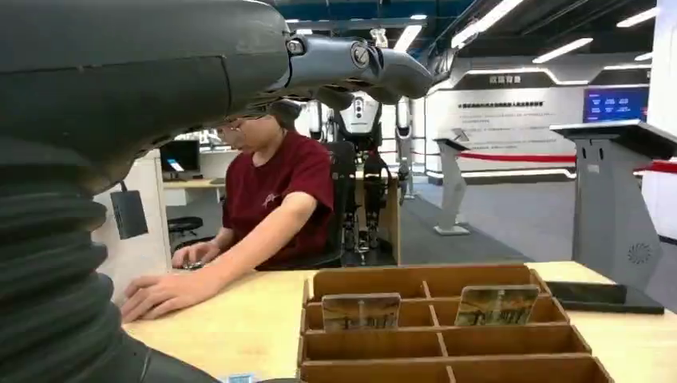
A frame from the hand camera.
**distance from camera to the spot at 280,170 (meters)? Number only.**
0.812

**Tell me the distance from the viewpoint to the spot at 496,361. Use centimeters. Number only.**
21.8

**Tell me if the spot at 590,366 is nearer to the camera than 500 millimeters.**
yes

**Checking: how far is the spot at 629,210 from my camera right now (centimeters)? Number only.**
120.5

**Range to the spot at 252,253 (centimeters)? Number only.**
61.5

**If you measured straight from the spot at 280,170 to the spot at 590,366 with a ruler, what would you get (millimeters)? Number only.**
691

